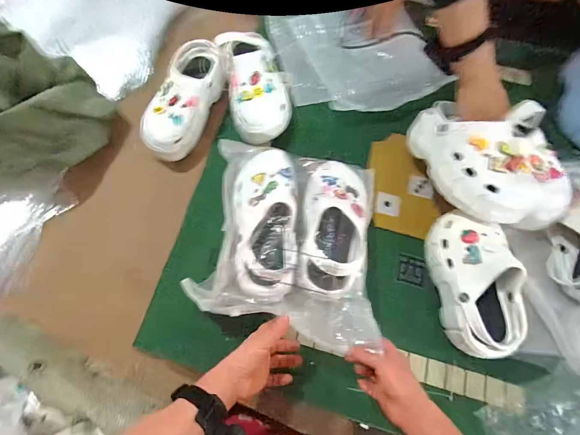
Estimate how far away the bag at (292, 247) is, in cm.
55.1
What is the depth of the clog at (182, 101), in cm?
66.9
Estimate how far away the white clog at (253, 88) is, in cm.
67.0
